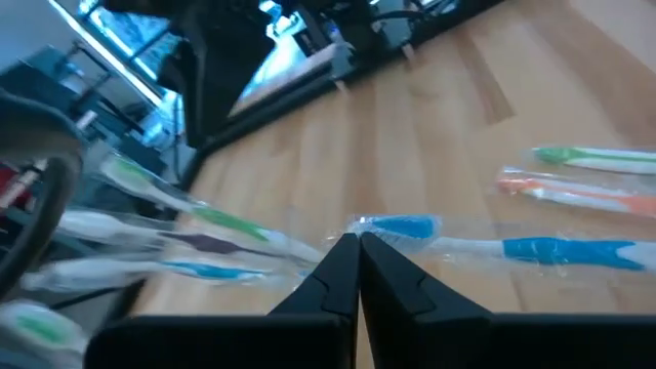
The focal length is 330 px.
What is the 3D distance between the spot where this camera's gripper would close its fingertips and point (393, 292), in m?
0.043

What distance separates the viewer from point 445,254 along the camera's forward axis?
237 millimetres

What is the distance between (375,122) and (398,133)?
0.150ft

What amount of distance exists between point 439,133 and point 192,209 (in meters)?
0.231

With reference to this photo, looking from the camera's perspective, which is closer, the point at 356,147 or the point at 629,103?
the point at 629,103

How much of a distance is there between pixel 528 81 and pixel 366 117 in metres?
0.176

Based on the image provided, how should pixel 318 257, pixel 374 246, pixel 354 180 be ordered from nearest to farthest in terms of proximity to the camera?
pixel 374 246
pixel 318 257
pixel 354 180

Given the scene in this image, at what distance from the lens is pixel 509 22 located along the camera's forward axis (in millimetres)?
372

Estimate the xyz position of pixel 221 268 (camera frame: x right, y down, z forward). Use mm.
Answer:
(-76, 56, 232)

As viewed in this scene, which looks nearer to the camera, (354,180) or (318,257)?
(318,257)

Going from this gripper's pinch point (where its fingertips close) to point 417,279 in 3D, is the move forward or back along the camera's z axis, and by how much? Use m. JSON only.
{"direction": "back", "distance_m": 0.038}

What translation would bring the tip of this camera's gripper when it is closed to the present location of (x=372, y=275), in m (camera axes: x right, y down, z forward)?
(0.000, 0.003, -0.027)

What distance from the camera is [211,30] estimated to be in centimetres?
21.7

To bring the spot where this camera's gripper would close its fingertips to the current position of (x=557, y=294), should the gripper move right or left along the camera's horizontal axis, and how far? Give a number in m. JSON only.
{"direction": "right", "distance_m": 0.117}

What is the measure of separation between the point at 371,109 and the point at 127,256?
0.311 m

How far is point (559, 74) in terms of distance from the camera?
284 mm

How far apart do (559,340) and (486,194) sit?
0.768ft

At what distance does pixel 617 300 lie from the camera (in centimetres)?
16.7

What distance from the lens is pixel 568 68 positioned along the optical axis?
0.926 ft

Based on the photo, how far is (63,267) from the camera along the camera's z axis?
0.627 feet

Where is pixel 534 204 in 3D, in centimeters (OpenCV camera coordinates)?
(13.9, 1.1, 22.4)

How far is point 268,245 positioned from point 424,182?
0.472 ft

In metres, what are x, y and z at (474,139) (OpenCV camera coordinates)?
(0.127, -0.042, 0.291)

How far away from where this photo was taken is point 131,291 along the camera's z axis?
444 mm

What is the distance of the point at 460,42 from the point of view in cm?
40.1

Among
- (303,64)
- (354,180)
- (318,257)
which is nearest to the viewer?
(318,257)

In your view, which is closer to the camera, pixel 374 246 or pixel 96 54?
pixel 374 246
